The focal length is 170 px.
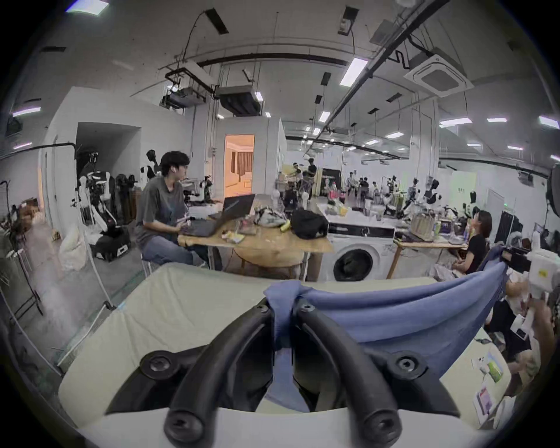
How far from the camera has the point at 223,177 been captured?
5.712m

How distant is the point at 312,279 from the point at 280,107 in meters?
7.921

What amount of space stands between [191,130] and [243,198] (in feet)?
17.329

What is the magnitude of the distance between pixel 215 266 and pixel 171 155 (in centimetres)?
100.0

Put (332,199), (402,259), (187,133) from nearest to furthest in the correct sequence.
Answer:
(332,199) → (402,259) → (187,133)

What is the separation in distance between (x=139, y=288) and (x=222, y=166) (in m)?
5.738

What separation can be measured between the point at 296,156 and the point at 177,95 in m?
5.565

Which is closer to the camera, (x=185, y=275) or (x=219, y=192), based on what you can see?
(x=185, y=275)

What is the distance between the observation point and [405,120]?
15.325 ft

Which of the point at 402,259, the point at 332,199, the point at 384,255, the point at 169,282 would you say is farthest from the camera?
the point at 402,259

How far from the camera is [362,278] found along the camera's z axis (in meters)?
1.240

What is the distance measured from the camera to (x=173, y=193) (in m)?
1.264

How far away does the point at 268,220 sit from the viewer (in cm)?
120.7

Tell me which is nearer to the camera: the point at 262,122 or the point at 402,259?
the point at 402,259

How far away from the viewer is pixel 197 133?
4.636 metres

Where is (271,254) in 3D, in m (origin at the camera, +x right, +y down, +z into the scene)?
(-0.082, 0.262, 1.449)

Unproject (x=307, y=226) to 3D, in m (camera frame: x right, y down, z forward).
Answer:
(0.180, 0.015, 1.091)

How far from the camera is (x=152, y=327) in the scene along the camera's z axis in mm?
450

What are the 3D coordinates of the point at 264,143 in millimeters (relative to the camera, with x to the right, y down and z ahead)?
(-544, -2885, 5417)

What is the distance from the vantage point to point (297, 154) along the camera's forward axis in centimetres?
729.7

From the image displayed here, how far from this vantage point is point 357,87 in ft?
9.765

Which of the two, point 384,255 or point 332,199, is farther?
point 332,199

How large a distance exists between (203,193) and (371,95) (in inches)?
299.73
